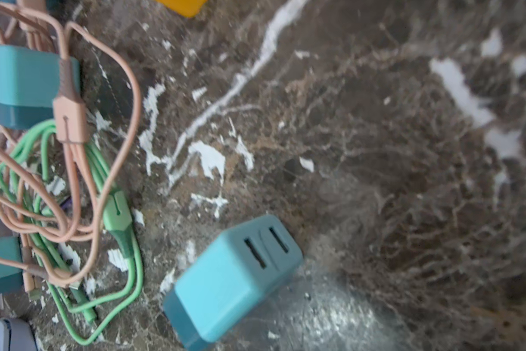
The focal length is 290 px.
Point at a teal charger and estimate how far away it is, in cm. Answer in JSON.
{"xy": [231, 284], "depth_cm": 10.1}
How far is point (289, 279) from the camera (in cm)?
13.5
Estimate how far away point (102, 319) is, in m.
0.216
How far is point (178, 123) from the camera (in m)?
0.162
